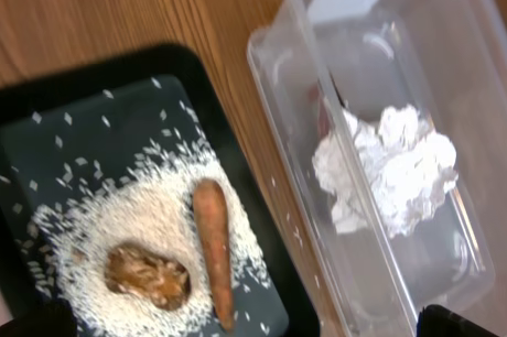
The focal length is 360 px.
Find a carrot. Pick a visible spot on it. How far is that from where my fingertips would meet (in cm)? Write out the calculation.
Where the fingertips would meet: pixel (244, 319), depth ≈ 9.5 cm
Carrot: pixel (208, 196), depth ≈ 28.1 cm
Ahead = object depth - fingertip depth = 28.1 - 9.5 = 18.6 cm
Right of the fingertips ≈ -2.9 cm
Down from the fingertips ≈ -3.1 cm
Distance = sqrt(ahead^2 + right^2 + down^2) = sqrt(18.6^2 + (-2.9)^2 + (-3.1)^2) = 19.1 cm
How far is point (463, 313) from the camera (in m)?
0.346
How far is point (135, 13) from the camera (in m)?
0.308
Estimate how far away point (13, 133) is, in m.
0.269
